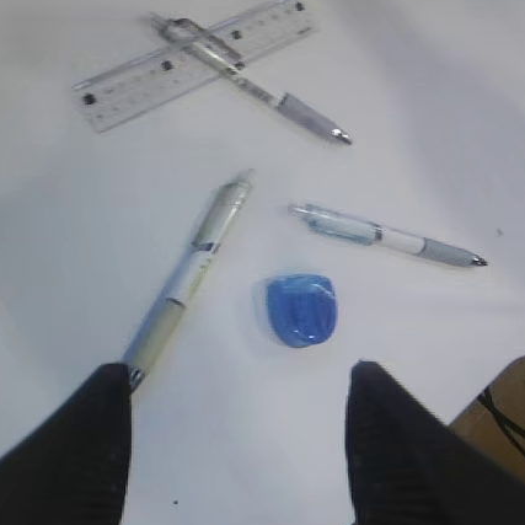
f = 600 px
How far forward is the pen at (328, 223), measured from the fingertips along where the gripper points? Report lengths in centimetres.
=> About 24.5 centimetres.
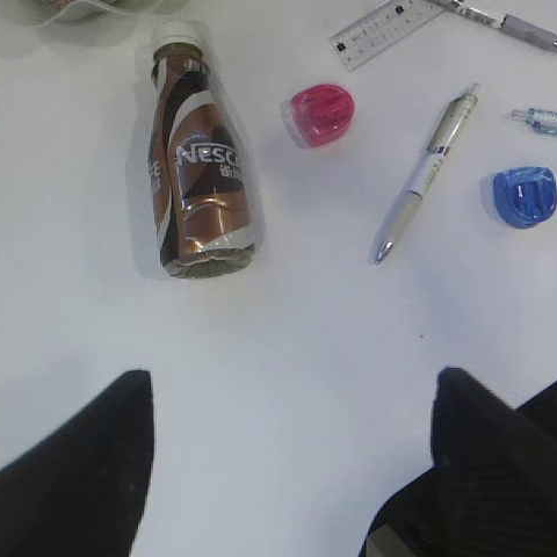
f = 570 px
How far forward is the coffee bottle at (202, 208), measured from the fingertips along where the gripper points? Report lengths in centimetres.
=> About 21.7 centimetres.
